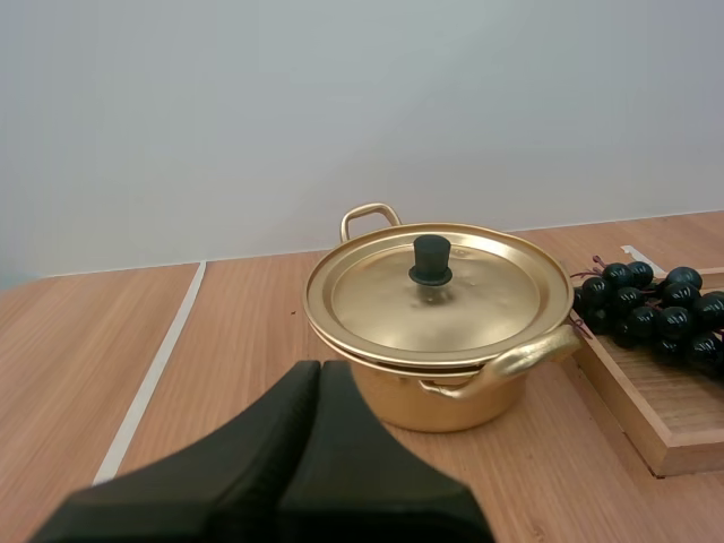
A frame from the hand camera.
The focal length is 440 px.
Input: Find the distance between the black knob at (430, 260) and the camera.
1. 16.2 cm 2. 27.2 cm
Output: 2
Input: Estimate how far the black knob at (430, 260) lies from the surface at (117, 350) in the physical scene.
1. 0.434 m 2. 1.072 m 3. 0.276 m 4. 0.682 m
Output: 3
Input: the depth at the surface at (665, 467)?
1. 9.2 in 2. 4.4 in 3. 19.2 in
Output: 1
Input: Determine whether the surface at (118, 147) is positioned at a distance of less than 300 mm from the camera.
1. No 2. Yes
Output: 1
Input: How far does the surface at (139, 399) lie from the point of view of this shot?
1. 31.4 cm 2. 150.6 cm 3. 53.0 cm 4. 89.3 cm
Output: 1
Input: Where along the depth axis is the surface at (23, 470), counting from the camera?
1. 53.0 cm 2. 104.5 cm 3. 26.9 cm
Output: 3
